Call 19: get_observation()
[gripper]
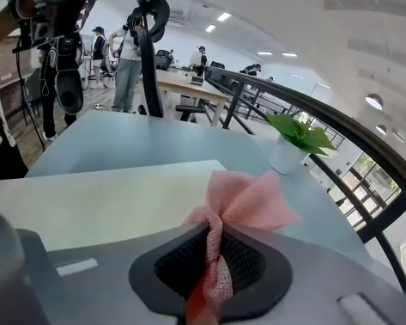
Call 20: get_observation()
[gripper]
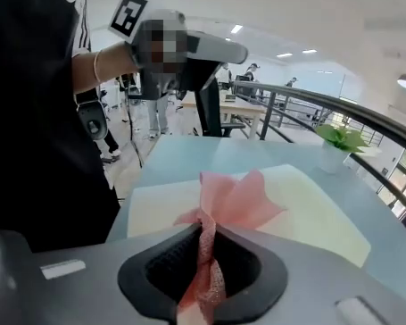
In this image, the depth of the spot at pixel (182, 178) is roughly 31.6 cm.
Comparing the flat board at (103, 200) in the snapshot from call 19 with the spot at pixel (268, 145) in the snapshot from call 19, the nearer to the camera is the flat board at (103, 200) in the snapshot from call 19.
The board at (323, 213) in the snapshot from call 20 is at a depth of 16.3 cm.
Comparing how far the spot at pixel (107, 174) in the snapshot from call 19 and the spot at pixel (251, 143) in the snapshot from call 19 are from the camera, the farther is the spot at pixel (251, 143) in the snapshot from call 19.
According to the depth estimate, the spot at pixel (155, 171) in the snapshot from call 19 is 15.1 cm from the camera.
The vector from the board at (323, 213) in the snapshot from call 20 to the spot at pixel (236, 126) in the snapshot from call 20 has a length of 99.1 cm.
